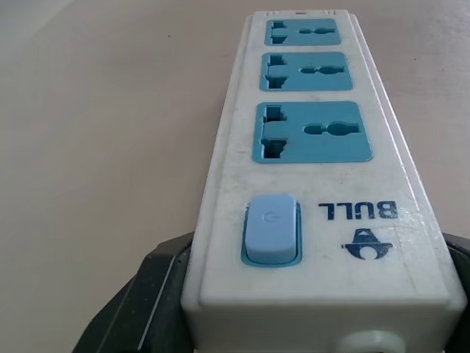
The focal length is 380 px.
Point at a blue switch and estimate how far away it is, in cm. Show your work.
Pixel: (272, 230)
Edges: (243, 229), (298, 229)
Size in the image = 298 - 243 = 55 px
Real size ≈ 1.2 cm
Depth = focal length × real size / size in the image = 380 × 1.2 / 55 = 8.3 cm
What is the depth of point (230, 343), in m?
0.082
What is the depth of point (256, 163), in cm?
10.2
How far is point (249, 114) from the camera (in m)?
0.121
